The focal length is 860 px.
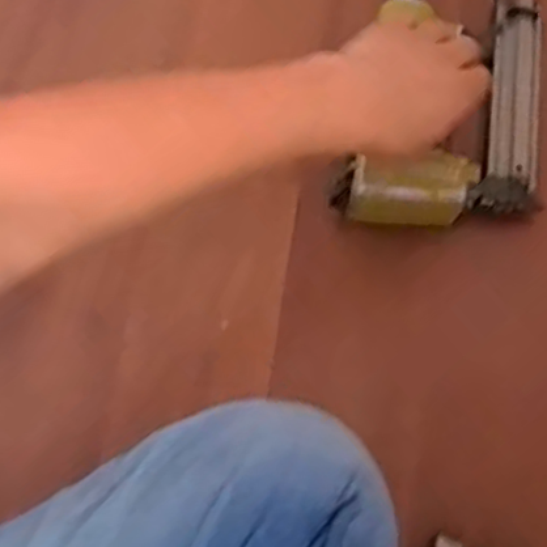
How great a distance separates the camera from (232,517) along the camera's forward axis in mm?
487

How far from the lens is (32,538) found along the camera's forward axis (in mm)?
513

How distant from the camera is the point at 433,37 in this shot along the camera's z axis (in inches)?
23.48

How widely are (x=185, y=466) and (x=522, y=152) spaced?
0.390 m

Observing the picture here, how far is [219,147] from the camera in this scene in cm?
45.5

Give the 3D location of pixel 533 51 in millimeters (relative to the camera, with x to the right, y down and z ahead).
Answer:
(231, -197, 742)

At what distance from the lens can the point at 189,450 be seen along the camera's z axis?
0.519m

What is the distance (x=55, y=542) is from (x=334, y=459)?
6.53 inches

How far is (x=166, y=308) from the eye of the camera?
700 millimetres

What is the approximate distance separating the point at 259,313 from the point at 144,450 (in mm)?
191

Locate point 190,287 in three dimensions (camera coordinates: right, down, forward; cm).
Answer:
(-6.6, 1.1, 70.3)

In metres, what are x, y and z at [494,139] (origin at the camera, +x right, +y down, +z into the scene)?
(0.186, -0.113, 0.706)

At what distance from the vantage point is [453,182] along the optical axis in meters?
0.670

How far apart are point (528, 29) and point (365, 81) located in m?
0.297

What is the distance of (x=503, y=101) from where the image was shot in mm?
720

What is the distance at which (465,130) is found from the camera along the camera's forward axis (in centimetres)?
71.0
